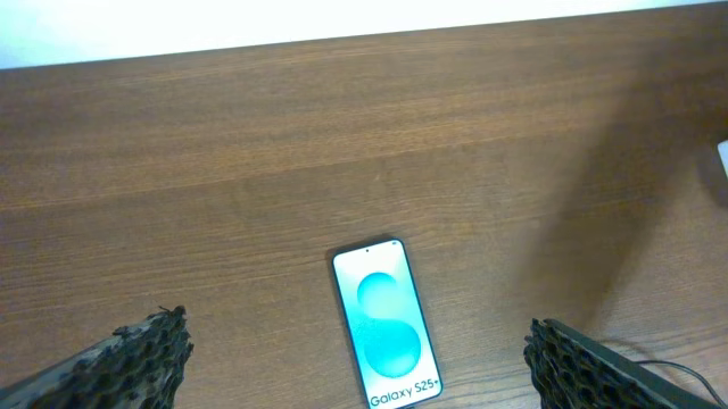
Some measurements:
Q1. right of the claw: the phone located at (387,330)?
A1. Yes

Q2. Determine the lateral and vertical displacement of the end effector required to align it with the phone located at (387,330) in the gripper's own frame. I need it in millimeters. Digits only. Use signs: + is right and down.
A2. 22, 197

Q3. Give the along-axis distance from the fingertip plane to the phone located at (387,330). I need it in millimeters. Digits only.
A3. 200

